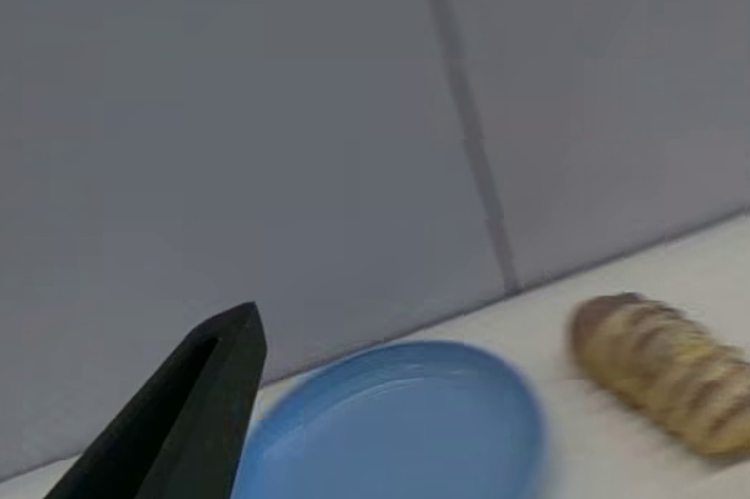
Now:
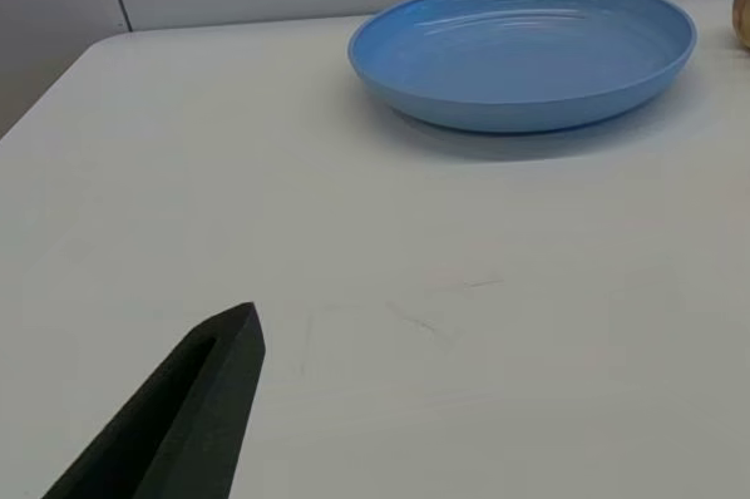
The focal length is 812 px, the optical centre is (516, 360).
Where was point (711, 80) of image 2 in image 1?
[569, 438]
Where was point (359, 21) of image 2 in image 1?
hidden
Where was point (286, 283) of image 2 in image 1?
out of view
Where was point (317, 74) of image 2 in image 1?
out of view
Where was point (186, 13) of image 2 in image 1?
[44, 450]
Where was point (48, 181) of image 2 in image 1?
out of view
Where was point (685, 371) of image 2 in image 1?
out of view
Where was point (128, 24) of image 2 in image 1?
out of view
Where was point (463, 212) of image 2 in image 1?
out of view
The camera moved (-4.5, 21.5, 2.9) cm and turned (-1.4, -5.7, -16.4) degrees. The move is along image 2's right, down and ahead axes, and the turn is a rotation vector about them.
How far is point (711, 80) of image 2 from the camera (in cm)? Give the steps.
In image 1: (569, 438)
Lens distortion: small
Without the rotation = (569, 438) rotated by (1.4, 5.7, 16.4) degrees = (628, 442)
Disparity in y = 442 − 80 = 362 px
Pixels from centre = 442 − 360 = 82 px
Depth = (focal length × move down − pixels from centre × move ahead) / disparity = (812 × 21.5 − 82 × 2.9) / 362 = (17458 − 237.8) / 362 = 17220.2 / 362 = 47.6 cm
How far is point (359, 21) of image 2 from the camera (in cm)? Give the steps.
In image 1: hidden, so can't triangulate
Estimated depth ≈ 58.7 cm
